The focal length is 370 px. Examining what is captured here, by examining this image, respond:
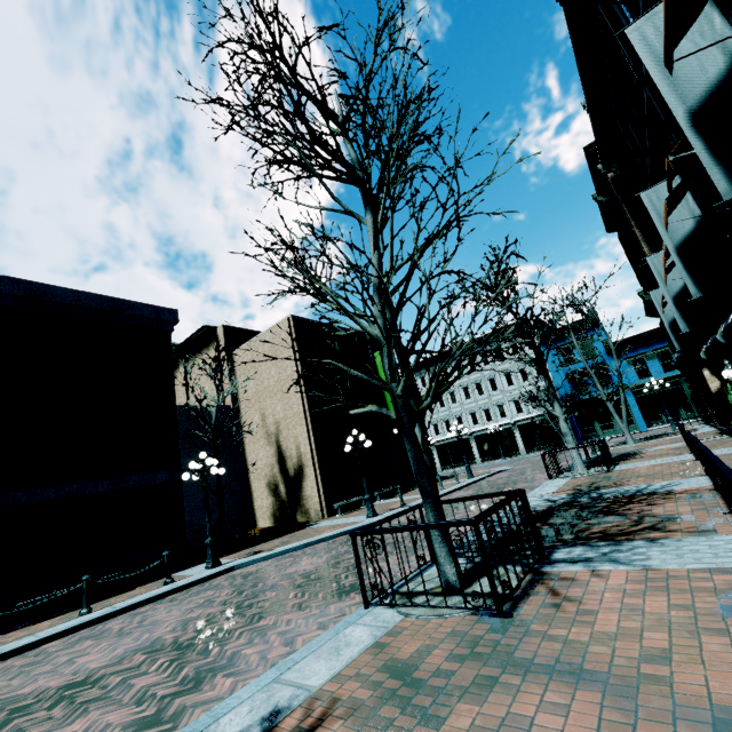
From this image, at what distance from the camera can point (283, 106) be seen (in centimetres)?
602

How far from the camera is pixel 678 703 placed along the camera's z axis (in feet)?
7.84

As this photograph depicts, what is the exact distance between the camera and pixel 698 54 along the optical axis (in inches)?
177

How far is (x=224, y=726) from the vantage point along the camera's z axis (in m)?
3.21

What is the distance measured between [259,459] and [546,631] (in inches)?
836

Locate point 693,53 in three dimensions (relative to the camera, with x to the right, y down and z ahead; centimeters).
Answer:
(380, -363, 425)

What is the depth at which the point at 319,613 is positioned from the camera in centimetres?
588

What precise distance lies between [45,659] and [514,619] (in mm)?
8476

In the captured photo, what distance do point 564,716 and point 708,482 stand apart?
8.28 m

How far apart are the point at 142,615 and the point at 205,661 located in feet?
15.2

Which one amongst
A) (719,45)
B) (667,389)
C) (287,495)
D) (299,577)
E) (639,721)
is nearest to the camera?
(639,721)

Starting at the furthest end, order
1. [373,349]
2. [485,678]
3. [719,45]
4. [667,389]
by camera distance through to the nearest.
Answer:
1. [667,389]
2. [373,349]
3. [719,45]
4. [485,678]

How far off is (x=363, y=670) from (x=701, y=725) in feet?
8.71

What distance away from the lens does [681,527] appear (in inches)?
223

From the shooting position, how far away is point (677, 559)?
4.48 m

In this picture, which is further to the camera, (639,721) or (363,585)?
(363,585)

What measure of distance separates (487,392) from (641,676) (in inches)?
1554

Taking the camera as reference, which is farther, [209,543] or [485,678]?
[209,543]

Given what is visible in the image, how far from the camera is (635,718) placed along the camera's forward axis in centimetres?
237

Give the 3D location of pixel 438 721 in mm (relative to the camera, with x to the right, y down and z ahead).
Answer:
(542, 2649, 2730)

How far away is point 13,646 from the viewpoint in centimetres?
755

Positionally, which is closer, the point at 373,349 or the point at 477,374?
the point at 373,349

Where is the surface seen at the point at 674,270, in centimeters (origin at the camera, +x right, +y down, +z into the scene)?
(1036, -321, 1230)
